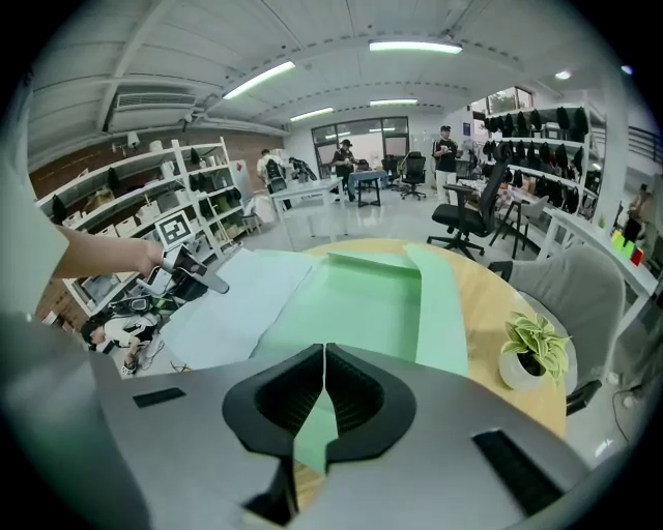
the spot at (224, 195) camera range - 254 cm
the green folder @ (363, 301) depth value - 25 cm
